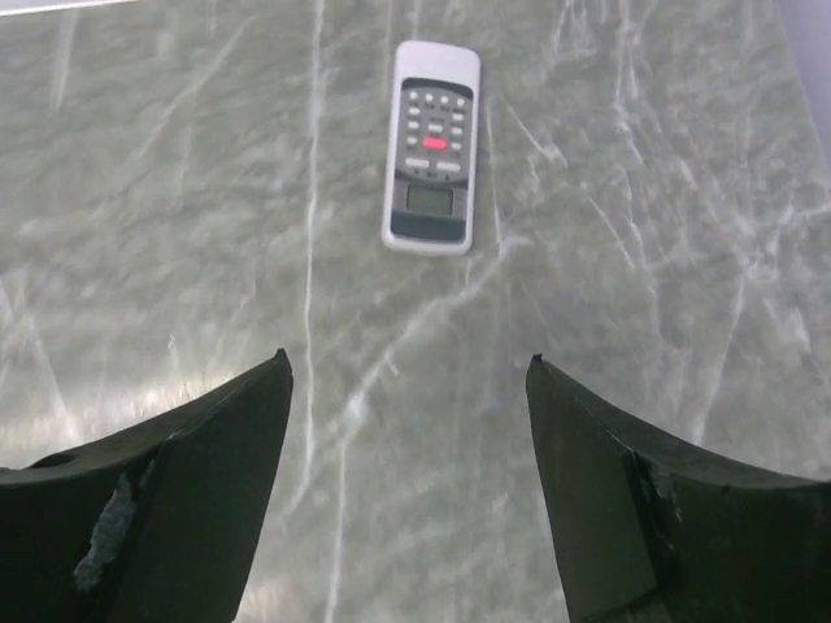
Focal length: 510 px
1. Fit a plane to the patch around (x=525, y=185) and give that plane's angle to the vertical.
90 deg.
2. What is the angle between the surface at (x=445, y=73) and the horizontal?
3 deg.
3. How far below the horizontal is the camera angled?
80 deg.
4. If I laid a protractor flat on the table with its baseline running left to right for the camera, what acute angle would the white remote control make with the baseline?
87 deg.
